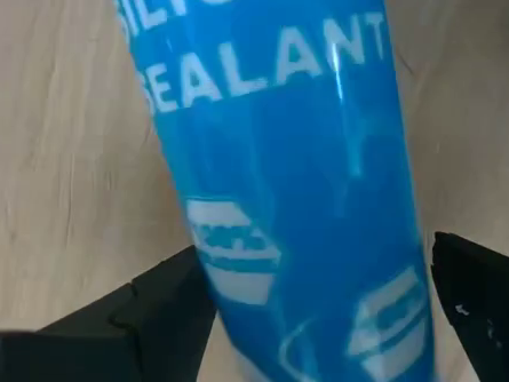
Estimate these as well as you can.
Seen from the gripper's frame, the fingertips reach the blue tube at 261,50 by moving 0.014 m to the left, 0.054 m up and 0.036 m back.
